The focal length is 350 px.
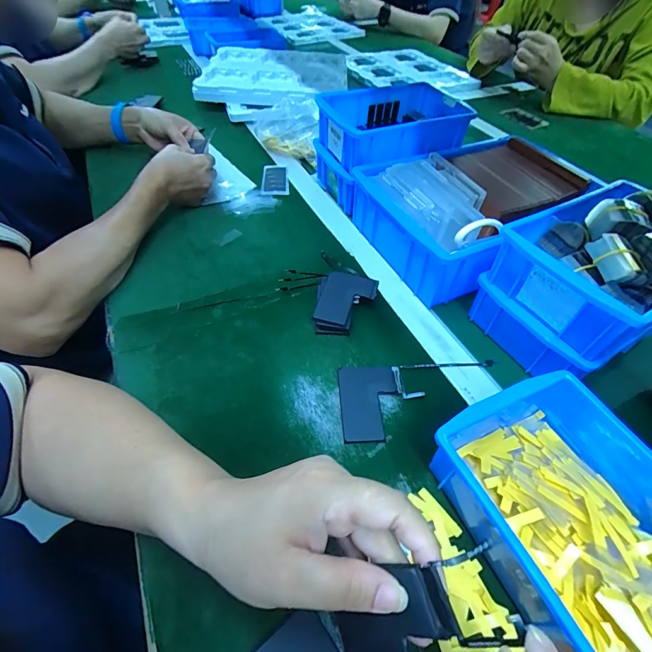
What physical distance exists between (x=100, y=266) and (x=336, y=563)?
1.245 ft

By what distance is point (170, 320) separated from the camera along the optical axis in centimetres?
38.9

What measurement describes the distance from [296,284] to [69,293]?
237 mm

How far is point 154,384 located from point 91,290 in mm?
133

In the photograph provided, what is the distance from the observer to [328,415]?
328 millimetres

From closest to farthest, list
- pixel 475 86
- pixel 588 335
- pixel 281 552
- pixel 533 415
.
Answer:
pixel 281 552 < pixel 588 335 < pixel 533 415 < pixel 475 86

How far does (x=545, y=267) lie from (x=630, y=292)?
76mm

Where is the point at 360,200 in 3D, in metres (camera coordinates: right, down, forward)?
(0.046, -0.169, 0.478)

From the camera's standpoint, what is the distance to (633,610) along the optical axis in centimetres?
21.7

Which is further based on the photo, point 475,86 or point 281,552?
point 475,86

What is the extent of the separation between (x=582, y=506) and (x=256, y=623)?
24.2 centimetres

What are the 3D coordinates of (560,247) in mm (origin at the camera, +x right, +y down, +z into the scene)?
(226, -76, 341)

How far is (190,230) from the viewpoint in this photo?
49.4cm

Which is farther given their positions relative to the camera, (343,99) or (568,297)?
(343,99)

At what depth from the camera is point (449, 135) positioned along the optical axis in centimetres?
51.2

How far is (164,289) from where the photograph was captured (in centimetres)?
42.1

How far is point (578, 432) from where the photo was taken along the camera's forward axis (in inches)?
11.95

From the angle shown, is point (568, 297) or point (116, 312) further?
point (116, 312)

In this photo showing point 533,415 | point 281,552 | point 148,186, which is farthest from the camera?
point 148,186

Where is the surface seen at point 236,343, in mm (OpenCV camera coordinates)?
(-94, 19, 374)

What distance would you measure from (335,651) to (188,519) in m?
0.138

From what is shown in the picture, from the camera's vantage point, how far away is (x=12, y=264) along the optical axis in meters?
0.334

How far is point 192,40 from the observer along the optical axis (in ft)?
3.578
